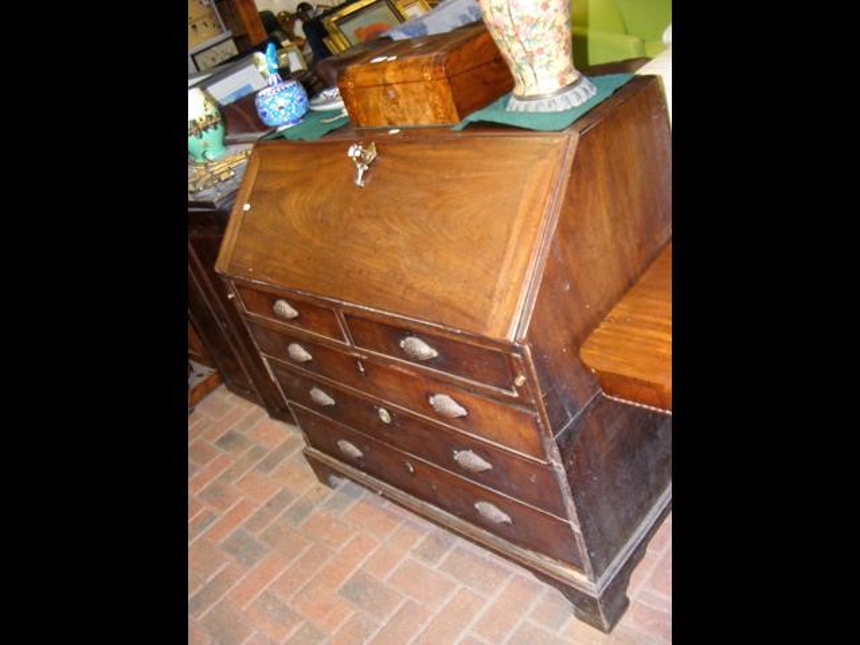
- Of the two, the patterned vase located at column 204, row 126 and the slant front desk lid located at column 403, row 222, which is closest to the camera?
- The slant front desk lid
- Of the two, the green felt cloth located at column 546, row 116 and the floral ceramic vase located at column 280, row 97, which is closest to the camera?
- The green felt cloth
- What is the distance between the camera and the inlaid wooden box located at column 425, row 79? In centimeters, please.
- 192.1 cm
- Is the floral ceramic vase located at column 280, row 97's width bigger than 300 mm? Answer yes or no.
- No
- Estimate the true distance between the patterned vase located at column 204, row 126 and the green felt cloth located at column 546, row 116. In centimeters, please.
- 157.5 cm
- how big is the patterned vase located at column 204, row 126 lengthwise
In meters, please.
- 0.252 m
